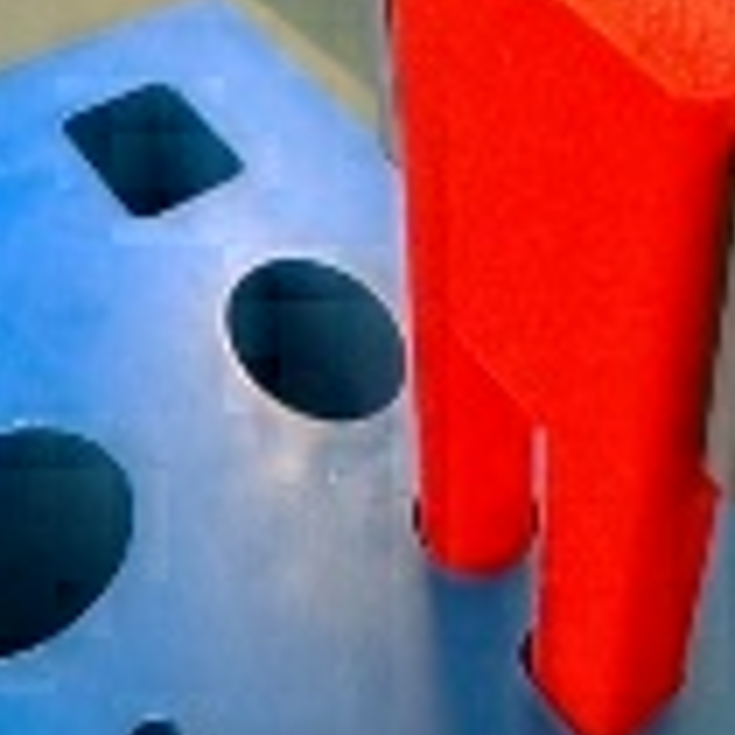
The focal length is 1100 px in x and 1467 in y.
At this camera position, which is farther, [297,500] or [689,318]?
[297,500]

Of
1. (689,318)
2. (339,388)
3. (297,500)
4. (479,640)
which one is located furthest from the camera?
(339,388)

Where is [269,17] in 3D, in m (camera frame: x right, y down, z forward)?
(-0.035, -0.097, 0.425)

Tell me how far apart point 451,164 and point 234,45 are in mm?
186

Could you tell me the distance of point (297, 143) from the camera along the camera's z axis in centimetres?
27.7

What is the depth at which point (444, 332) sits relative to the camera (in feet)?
0.49

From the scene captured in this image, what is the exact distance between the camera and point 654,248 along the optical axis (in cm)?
10.6

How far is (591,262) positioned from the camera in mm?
115

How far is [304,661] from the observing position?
181 millimetres

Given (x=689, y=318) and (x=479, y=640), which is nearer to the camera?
(x=689, y=318)

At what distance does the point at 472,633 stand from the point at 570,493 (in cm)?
5.0

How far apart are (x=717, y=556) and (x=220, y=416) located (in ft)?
0.32

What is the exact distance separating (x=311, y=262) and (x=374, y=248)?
14 millimetres

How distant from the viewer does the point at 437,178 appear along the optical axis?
0.14m

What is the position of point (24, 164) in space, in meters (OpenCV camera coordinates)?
(-0.079, -0.035, 0.274)

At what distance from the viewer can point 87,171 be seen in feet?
0.90

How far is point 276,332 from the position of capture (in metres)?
0.26

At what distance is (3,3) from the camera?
0.43m

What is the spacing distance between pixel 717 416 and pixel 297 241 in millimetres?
147

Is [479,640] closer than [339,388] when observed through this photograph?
Yes

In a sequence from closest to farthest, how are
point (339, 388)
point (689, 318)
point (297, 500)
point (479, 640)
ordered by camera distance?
point (689, 318) → point (479, 640) → point (297, 500) → point (339, 388)

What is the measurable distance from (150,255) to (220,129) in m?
0.04

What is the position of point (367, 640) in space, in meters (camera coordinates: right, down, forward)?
(0.000, 0.034, 0.183)
